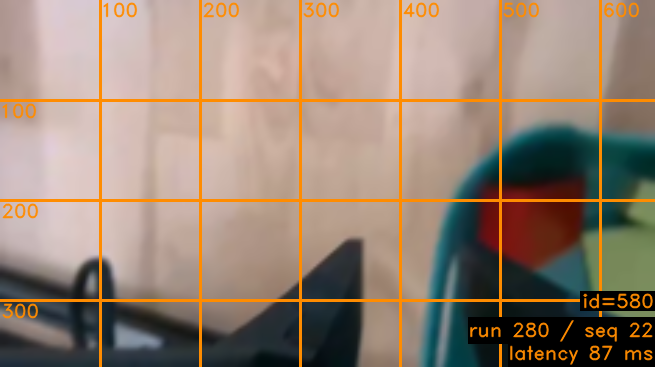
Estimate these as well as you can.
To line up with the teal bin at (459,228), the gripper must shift right.
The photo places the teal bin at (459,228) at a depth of 5.3 inches.
